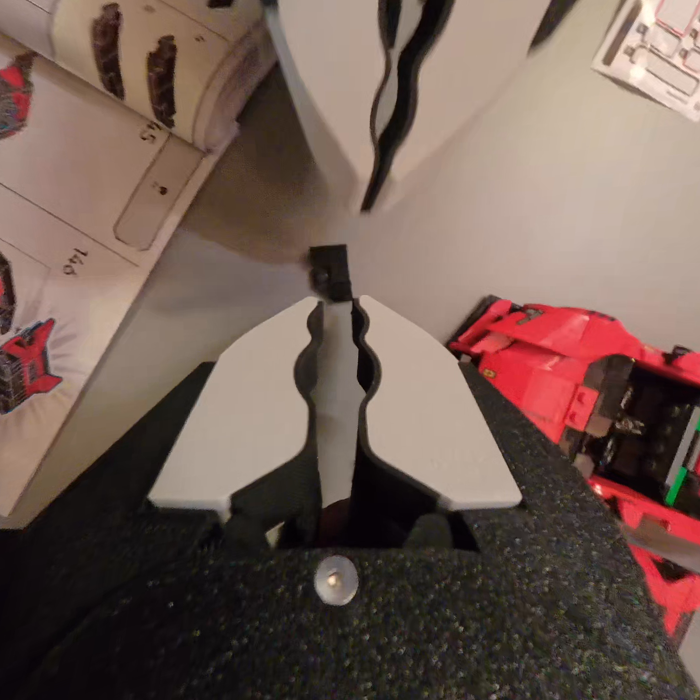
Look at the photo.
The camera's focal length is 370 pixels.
Prompt: Guess how far the sticker sheet at (683, 29) is from the lens. Reply in plain English.
Response: It's about 151 millimeters away.

Prompt: how far the sticker sheet at (683, 29) from the surface at (222, 512)
Reply in plain English.
Response: About 248 millimeters, straight-line.

Prompt: Which is closer: the surface at (37, 597), the surface at (319, 431)? Reply in plain English.
Response: Looks like the surface at (37, 597).

